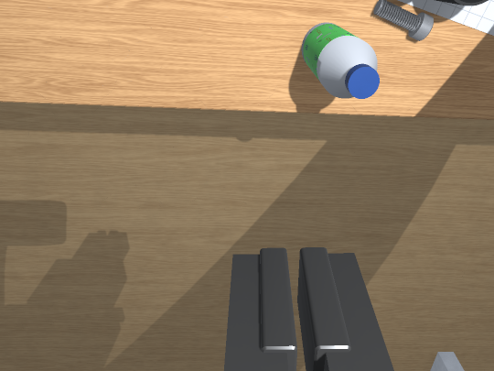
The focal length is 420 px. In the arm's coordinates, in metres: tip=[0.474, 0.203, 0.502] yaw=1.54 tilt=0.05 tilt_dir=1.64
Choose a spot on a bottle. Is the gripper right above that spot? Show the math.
Bottle: at (341, 61)
Going straight down, the gripper lands at: (245, 36)
Gap right in the image ≈ 0.091 m
Gap up in the image ≈ -0.004 m
Image right, in the arm's axes = (cos(yaw), sin(yaw)) = (cos(1.54), sin(1.54)) = (0.031, 1.000)
Image up, in the arm's axes = (-sin(yaw), cos(yaw)) = (-1.000, 0.031)
Move = gap right × image right + gap up × image up = 0.091 × (0.031, 1.000) + (-0.004) × (-1.000, 0.031) = (0.007, 0.091) m
Target = tip + move = (0.474, 0.203) + (0.007, 0.091) = (0.481, 0.294) m
Length of the move = √(0.007² + 0.091²) = 0.091 m
Lined up (within 0.02 m)? 0.091 ≥ 0.02, so no
